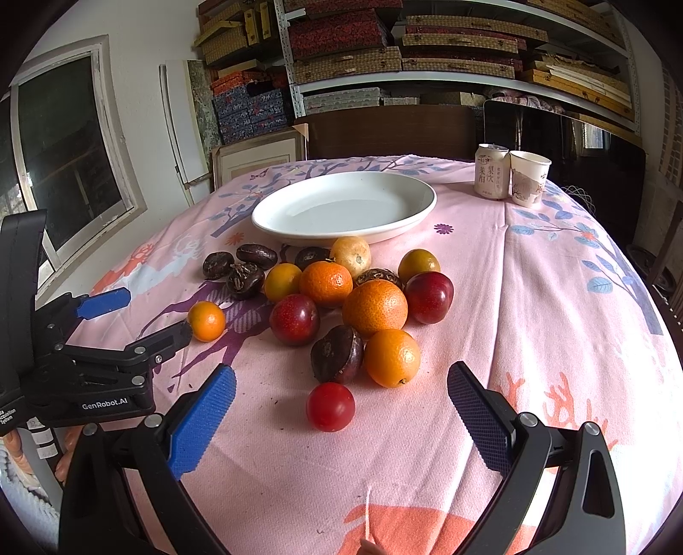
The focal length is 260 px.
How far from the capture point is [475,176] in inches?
14.96

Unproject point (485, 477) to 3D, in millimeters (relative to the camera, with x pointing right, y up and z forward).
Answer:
(76, -101, 100)

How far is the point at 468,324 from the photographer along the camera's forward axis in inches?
7.47

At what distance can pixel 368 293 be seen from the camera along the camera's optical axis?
175 millimetres

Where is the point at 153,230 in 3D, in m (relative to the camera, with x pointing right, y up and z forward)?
(-1.021, 0.327, 1.115)

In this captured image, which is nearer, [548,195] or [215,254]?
[215,254]

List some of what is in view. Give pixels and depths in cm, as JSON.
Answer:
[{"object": "white plate", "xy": [273, 213], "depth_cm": 37.9}, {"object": "paper cup", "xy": [529, 178], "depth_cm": 30.1}, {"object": "drink can", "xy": [492, 177], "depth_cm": 34.8}, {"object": "small red tomato-like fruit", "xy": [329, 406], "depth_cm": 13.2}]

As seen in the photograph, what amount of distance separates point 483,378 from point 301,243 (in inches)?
8.47

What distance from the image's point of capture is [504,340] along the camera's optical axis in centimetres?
17.0

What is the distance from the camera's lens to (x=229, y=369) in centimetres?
10.3

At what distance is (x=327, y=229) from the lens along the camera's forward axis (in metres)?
0.335

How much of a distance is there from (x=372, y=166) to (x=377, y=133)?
27.62 inches

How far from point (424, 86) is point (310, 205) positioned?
3.656 feet

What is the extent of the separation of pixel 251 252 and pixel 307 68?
1.249m

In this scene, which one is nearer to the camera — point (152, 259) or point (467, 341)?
point (467, 341)

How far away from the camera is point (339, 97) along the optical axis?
3.450ft

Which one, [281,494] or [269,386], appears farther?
[269,386]

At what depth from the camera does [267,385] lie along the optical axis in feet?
0.574
